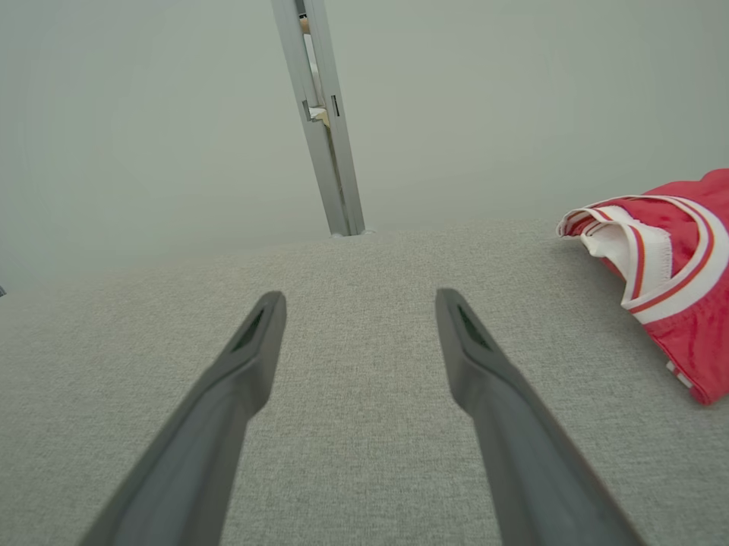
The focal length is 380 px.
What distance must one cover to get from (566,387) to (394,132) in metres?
0.549

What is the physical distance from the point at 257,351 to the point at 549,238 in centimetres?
35.3

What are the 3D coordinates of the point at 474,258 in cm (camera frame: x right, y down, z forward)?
(10.3, -1.3, 35.7)

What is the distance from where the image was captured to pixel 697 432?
18.9cm

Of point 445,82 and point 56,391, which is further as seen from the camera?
point 445,82

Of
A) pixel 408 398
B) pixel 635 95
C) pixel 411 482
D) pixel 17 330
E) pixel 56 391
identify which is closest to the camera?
pixel 411 482

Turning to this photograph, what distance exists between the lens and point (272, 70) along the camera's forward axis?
62.9cm

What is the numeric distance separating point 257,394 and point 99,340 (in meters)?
0.349

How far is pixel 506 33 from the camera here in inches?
22.52

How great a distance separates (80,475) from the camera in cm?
22.3

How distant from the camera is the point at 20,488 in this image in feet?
0.728

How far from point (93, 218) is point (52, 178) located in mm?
114

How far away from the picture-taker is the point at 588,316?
26.7 centimetres

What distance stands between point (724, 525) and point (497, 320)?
5.98 inches

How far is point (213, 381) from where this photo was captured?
77 millimetres

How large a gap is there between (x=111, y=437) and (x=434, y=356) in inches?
8.95

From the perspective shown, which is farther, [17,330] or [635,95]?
[635,95]

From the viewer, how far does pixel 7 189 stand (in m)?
0.789

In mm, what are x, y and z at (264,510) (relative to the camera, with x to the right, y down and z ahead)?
(-52, 124, 191)

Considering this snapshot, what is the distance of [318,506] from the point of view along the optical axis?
0.619ft

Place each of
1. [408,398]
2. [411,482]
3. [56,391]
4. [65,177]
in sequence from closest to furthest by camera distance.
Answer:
1. [411,482]
2. [408,398]
3. [56,391]
4. [65,177]

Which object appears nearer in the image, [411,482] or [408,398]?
[411,482]

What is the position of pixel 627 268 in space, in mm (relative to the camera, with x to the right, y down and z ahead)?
(165, -3, 240)
